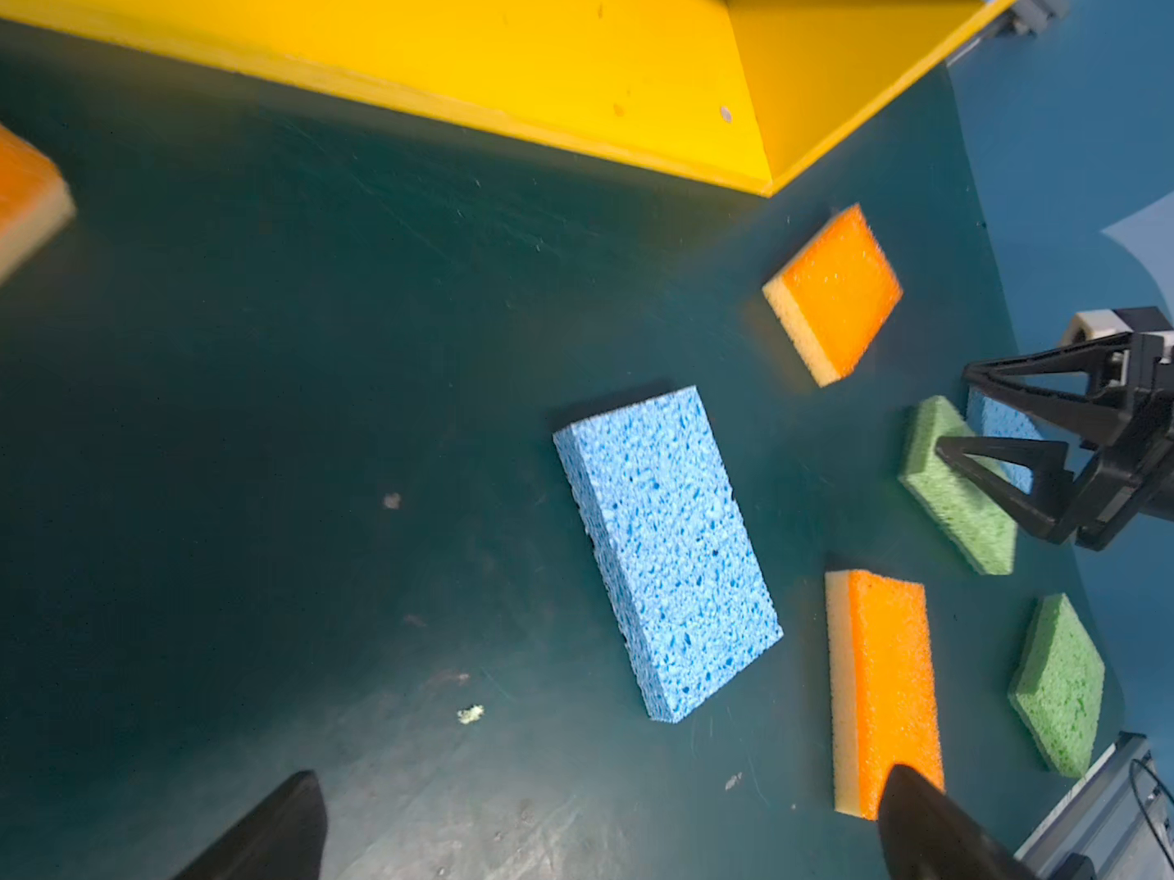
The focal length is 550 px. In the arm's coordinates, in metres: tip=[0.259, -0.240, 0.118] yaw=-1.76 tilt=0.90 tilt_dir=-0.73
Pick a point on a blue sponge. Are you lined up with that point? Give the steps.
Blue sponge: at (665, 546)
Spot straight below the gripper: (417, 712)
Error right in the image ≈ 0.093 m
Error up in the image ≈ 0.056 m
Image right, in the arm's axes = (cos(yaw), sin(yaw)) = (cos(-1.76), sin(-1.76)) = (-0.188, -0.982)
Image up, in the arm's axes = (-sin(yaw), cos(yaw)) = (0.982, -0.188)
Move = error right * image right + error up * image up = 0.093 * (-0.188, -0.982) + 0.056 * (0.982, -0.188) = (0.038, -0.102) m
New position = tip + move = (0.259, -0.240) + (0.038, -0.102) = (0.297, -0.342) m
Distance to move = sqrt(0.038^2 + (-0.102)^2) = 0.109 m
Lined up (within 0.02 m)? 0.109 >= 0.02, so no
